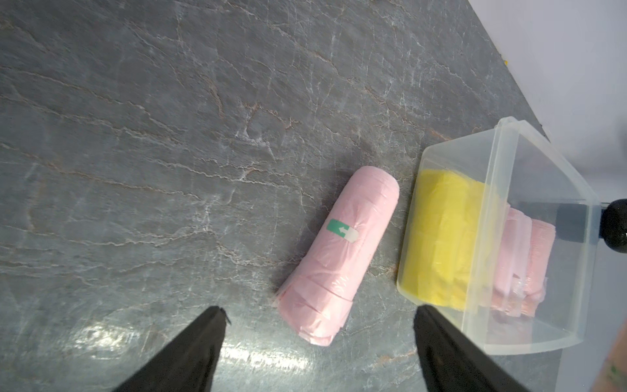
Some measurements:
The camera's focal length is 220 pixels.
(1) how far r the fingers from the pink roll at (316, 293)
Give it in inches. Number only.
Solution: 2.8
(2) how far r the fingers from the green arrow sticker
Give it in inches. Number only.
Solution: 3.6
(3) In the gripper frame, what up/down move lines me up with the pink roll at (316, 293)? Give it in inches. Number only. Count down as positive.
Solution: 1.9
